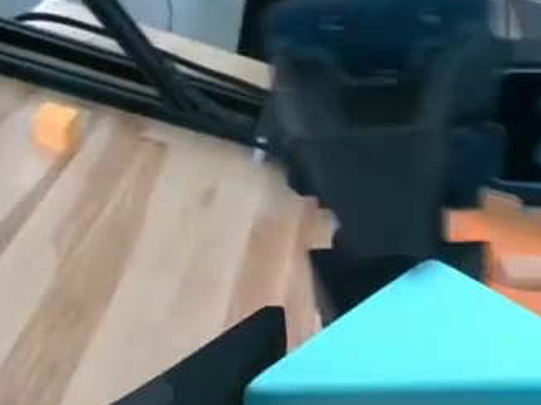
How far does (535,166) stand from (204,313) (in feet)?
1.067

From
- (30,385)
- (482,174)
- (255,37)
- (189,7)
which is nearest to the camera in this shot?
(482,174)

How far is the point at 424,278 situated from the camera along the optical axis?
95mm

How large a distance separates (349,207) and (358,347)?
2.9 centimetres

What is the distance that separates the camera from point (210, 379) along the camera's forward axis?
2.93 inches

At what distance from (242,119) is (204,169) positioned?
79mm

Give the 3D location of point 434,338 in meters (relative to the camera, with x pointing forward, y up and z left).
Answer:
(0.079, -0.021, -0.025)

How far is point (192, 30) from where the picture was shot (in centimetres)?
245.0

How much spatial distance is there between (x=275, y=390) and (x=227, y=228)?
17.60 inches

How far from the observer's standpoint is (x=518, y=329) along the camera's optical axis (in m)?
0.078

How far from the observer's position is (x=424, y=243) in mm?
90

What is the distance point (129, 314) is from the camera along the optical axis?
436mm

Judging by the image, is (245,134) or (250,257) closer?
(250,257)

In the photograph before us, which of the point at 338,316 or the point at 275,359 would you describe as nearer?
the point at 275,359

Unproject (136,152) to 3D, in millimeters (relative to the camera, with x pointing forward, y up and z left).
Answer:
(571, 49, 130)

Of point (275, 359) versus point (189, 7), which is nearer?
point (275, 359)

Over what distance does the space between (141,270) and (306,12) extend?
1.215 ft

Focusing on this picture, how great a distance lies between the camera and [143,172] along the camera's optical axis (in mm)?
554

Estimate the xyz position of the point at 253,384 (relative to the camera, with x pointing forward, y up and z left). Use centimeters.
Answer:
(7.6, -2.6, 0.2)

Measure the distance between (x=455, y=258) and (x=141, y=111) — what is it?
0.511 metres

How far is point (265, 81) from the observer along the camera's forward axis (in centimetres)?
70.2

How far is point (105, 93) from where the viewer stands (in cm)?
61.0

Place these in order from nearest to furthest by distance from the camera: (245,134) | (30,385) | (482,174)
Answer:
(482,174) → (30,385) → (245,134)
